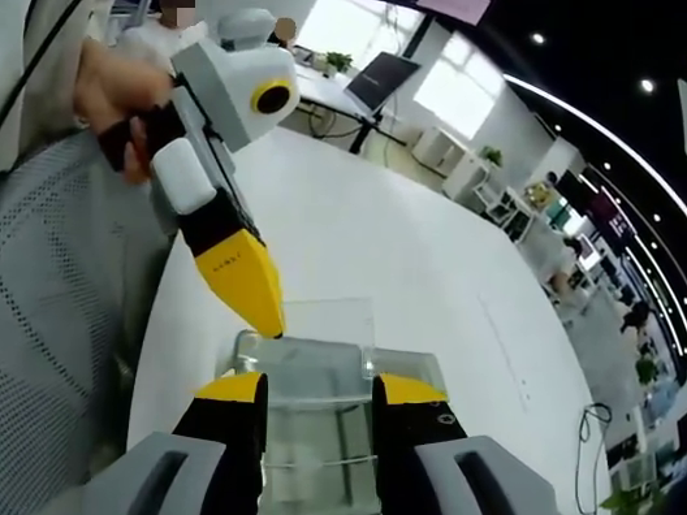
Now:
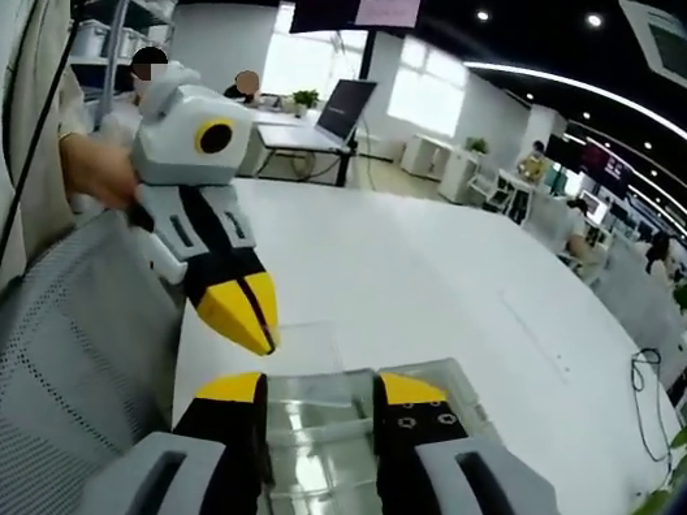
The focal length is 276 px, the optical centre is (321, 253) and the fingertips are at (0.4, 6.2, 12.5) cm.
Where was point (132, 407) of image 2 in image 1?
[98, 338]
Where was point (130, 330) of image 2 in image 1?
[113, 252]
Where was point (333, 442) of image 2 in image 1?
[303, 414]
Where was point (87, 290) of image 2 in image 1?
[78, 199]
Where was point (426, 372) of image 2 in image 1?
[405, 362]
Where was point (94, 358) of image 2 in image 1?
[68, 276]
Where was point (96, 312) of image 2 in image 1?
[81, 225]
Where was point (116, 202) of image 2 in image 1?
[119, 116]
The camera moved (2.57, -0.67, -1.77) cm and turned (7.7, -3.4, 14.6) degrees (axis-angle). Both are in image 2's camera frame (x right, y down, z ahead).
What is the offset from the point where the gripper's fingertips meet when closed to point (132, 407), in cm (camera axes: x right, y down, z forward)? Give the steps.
In image 1: (98, 338)
Lens distortion: too large to triangulate
Depth by eye ≈ 18.8 cm
Right of the camera ≈ -18.3 cm
Down from the camera ≈ 14.9 cm
Offset = (right, down, depth) - fingertips = (-18.3, 14.9, 18.8) - (0.4, 6.2, 12.5) = (-18.7, 8.7, 6.3) cm
Between the fingers? no
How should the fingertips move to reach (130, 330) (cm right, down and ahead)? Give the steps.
In image 1: (113, 252)
Lens distortion: too large to triangulate
Depth by eye ≈ 22.7 cm
Right of the camera ≈ -19.7 cm
Down from the camera ≈ 8.0 cm
Offset = (right, down, depth) - fingertips = (-19.7, 8.0, 22.7) - (0.4, 6.2, 12.5) = (-20.1, 1.8, 10.2) cm
Between the fingers? no
